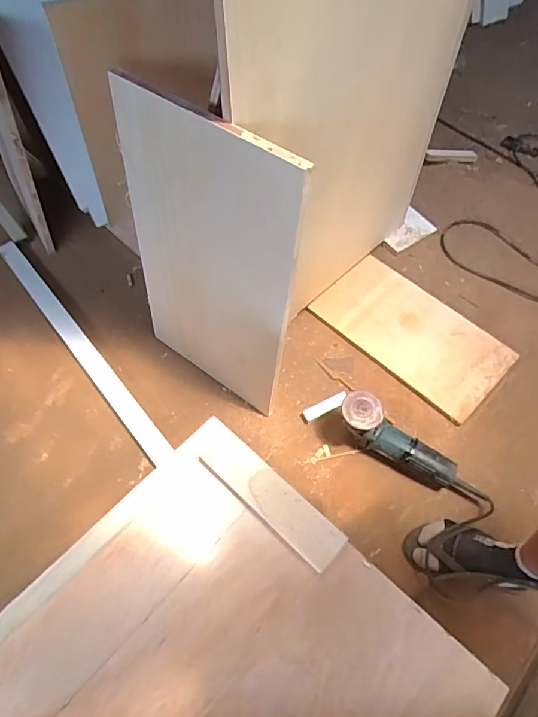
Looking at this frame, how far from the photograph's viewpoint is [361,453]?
1018mm

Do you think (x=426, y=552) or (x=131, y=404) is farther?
(x=131, y=404)

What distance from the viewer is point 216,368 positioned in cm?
105.0

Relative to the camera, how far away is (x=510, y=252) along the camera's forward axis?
4.358ft

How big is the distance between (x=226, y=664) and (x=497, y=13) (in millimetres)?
2687

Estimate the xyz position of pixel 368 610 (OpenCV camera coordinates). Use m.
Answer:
(0.114, 0.289, 0.539)

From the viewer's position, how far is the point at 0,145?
1.28 meters

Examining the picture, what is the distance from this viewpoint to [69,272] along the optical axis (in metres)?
1.25

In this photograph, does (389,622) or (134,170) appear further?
(134,170)

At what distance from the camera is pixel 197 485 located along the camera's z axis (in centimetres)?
61.0

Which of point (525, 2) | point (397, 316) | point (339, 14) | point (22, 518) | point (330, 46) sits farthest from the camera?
point (525, 2)

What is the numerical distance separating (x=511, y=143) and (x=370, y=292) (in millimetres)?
888

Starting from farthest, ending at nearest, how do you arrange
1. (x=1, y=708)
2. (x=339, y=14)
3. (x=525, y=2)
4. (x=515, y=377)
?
(x=525, y=2) → (x=515, y=377) → (x=339, y=14) → (x=1, y=708)

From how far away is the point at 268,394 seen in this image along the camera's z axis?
100.9 centimetres

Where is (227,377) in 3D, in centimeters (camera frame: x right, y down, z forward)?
(-9.1, 4.2, 105.0)

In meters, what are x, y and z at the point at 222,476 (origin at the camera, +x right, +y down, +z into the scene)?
(-0.061, 0.154, 0.616)

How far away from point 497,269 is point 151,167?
962mm

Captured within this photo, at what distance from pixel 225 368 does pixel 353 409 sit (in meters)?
0.29

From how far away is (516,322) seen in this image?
118.4 cm

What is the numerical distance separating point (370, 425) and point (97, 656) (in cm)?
60.5

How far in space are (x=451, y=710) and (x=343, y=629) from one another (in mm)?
131

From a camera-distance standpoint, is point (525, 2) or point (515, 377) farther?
point (525, 2)

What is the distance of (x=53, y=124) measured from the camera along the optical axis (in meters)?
1.10
